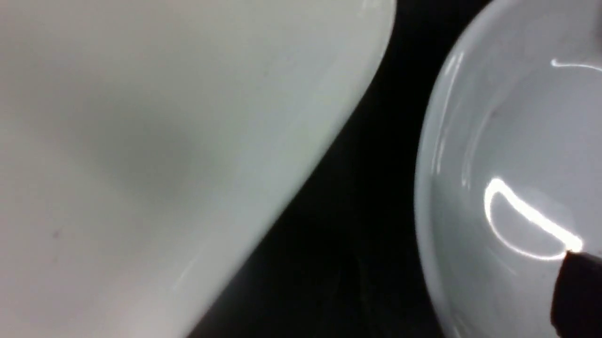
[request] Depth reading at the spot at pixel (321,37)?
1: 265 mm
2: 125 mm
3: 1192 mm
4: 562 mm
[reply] 2
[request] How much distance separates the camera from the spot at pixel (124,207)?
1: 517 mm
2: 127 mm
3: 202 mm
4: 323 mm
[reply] 2
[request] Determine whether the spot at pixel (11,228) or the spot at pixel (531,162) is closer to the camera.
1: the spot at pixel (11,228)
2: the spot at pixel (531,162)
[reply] 1
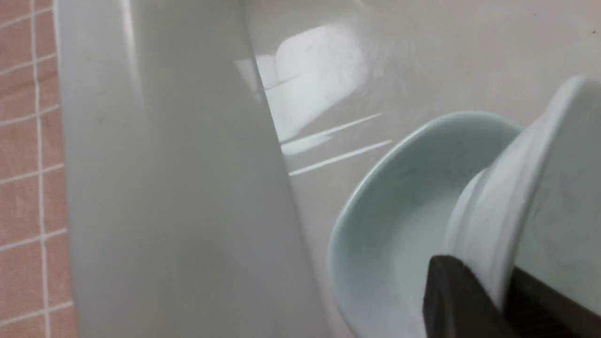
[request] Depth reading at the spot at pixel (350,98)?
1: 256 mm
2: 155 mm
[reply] 1
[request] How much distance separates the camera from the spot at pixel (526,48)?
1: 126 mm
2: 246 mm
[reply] 2
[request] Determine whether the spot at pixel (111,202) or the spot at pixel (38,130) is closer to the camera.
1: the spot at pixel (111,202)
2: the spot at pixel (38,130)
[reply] 1
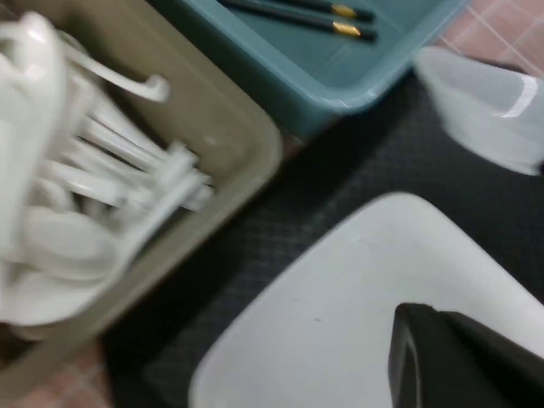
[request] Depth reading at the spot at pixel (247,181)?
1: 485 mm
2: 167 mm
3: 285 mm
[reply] 3
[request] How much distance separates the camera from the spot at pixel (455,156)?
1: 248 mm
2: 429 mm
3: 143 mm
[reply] 2
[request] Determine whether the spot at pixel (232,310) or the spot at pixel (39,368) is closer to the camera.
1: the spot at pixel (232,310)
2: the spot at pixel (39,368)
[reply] 2
